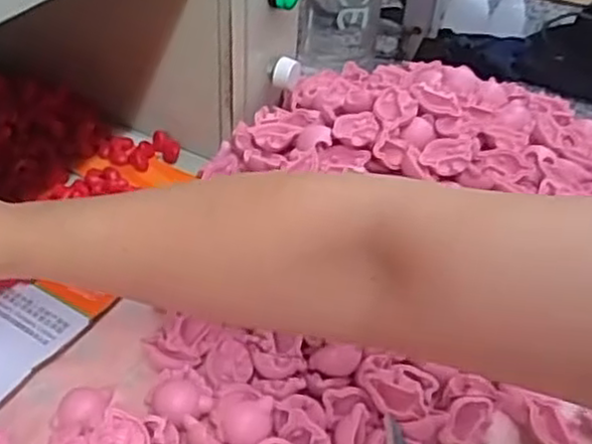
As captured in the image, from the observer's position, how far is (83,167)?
1.849 ft

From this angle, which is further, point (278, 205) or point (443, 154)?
point (443, 154)

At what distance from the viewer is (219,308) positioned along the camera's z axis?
374mm

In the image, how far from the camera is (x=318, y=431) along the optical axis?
0.402m

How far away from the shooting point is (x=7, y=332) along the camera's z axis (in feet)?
1.431

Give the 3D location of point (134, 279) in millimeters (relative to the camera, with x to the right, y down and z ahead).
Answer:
(-87, 31, 379)

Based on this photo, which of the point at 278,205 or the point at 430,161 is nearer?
the point at 278,205

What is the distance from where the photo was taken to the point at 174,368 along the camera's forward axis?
1.389 ft

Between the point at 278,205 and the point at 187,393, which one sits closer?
the point at 278,205

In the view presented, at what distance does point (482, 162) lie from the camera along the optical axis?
1.775 ft

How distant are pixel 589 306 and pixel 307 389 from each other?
176 mm

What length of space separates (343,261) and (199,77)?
26.0 centimetres

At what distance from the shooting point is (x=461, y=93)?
557 millimetres

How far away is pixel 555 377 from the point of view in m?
0.304

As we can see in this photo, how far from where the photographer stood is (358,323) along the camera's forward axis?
344 mm

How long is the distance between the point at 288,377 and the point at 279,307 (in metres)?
0.076

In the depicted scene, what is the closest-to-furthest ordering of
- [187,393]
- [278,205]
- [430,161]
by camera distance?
[278,205] → [187,393] → [430,161]

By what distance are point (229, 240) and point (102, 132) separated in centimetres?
27.2

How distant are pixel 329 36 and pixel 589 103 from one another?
0.813ft

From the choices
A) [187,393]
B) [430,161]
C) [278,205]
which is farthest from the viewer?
[430,161]

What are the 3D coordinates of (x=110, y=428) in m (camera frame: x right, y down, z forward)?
(-0.096, 0.107, 0.366)

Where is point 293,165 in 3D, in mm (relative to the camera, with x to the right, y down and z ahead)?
(-3, -39, 493)

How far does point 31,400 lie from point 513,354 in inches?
10.84
